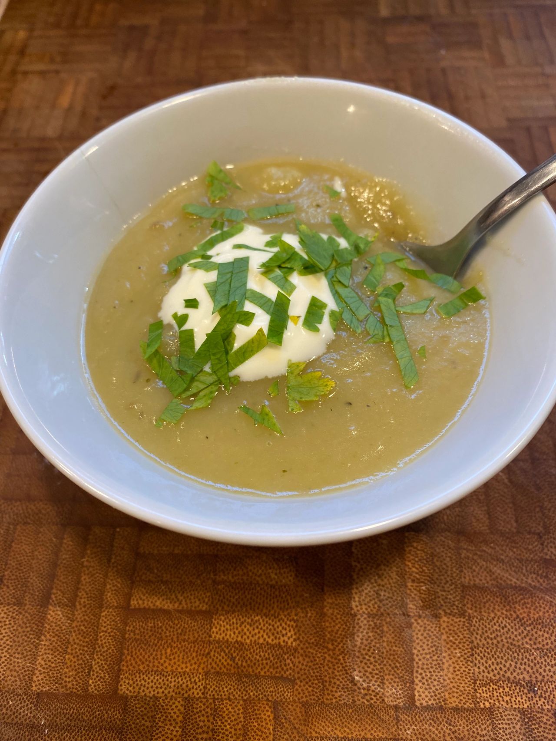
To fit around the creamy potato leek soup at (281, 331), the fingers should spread 11.2 centimetres.
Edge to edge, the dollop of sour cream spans 4.6 centimetres.
